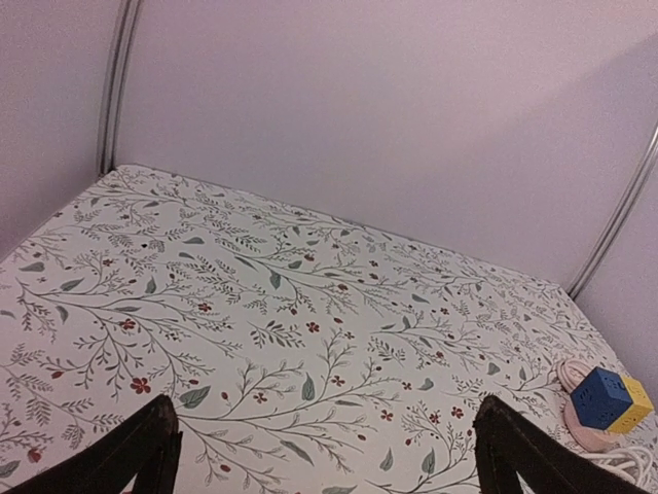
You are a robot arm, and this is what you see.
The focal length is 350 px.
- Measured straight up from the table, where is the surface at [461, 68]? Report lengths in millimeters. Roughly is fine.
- 359 millimeters
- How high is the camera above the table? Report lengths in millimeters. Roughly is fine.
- 277 millimeters
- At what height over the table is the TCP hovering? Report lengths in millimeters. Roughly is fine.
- 190 millimeters
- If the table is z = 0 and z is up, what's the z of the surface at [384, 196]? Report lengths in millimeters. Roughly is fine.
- 71 millimeters
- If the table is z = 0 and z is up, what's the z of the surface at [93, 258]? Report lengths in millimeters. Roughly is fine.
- 0 millimeters
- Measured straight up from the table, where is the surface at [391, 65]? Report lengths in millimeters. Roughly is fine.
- 312 millimeters
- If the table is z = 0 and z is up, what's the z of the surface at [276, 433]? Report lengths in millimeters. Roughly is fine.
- 0 millimeters
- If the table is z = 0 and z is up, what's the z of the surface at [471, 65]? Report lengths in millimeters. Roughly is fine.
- 373 millimeters
